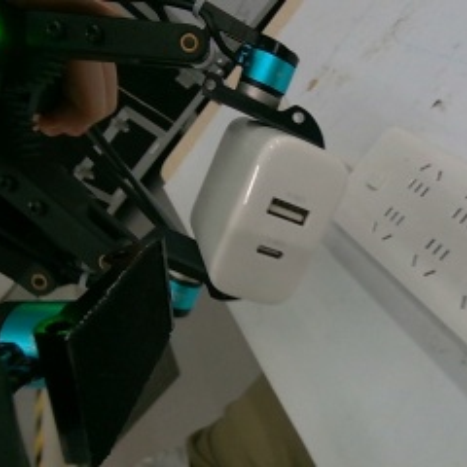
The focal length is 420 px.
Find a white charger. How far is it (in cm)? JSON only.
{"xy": [271, 191], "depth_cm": 11.2}
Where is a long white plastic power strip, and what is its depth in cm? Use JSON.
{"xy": [436, 218], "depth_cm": 27.0}
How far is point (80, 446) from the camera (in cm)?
6.4
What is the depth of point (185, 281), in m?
0.136
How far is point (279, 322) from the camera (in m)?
0.357
